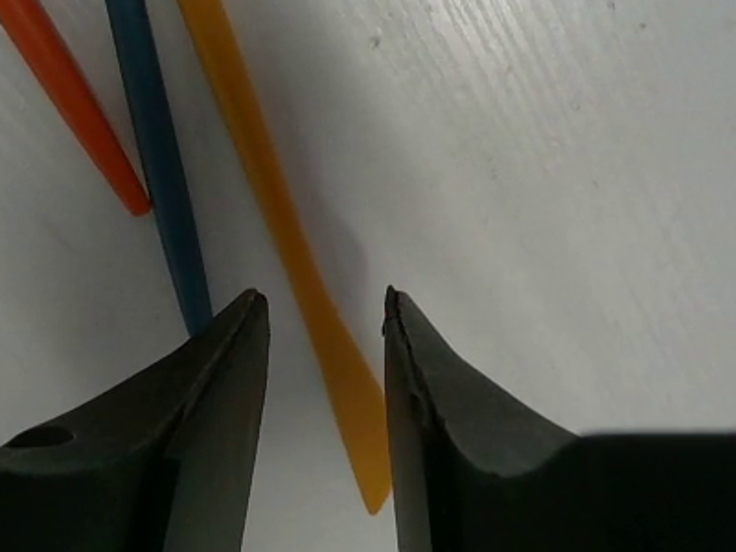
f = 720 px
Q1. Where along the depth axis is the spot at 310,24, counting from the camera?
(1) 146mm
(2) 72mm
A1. 1

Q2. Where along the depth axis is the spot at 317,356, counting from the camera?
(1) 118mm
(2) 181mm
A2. 2

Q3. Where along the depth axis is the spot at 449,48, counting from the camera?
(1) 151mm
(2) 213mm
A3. 1

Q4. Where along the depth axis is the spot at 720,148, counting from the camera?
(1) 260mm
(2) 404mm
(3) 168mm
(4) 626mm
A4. 3

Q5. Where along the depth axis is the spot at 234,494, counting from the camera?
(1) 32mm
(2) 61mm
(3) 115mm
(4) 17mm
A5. 3

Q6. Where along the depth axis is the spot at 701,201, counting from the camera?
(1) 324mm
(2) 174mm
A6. 2

